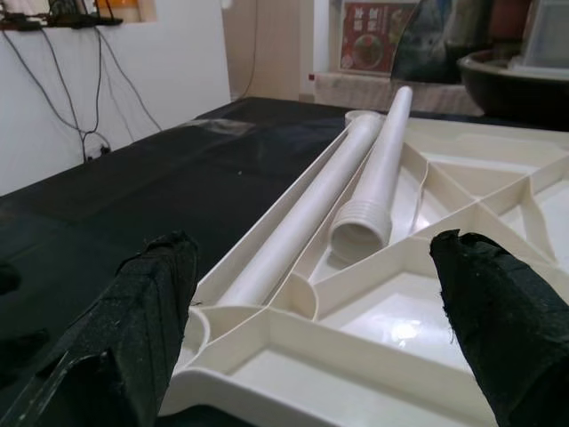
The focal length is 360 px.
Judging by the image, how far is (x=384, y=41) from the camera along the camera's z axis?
1.041m

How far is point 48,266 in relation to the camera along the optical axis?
0.323m

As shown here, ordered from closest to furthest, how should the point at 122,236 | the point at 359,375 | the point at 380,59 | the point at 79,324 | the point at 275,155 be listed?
the point at 79,324 < the point at 359,375 < the point at 122,236 < the point at 275,155 < the point at 380,59

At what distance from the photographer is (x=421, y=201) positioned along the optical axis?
0.360 metres

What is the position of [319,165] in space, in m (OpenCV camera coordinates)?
(0.041, -0.052, 0.425)

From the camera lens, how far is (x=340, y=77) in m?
1.116

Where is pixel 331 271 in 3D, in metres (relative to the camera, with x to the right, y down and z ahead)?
(0.034, 0.046, 0.269)

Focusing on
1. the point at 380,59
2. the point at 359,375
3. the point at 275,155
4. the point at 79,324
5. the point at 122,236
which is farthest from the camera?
the point at 380,59

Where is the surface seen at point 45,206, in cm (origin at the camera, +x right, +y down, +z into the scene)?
(-28.4, -0.4, 42.4)

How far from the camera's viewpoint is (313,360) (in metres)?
0.205

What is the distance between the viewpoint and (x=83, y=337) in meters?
0.060

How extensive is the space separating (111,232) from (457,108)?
0.942 m

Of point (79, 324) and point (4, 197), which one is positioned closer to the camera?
point (79, 324)

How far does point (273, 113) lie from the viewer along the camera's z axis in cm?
74.4

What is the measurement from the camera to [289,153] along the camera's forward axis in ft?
1.770

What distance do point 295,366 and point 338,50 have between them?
110.4 cm

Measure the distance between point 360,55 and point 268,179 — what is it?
0.803 meters

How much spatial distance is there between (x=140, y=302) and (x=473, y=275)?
0.233 feet

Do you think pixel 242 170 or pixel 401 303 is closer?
pixel 401 303

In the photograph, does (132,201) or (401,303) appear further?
(132,201)

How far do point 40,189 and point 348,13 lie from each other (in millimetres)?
956

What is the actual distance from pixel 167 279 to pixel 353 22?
1.156 meters

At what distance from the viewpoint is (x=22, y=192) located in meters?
0.460
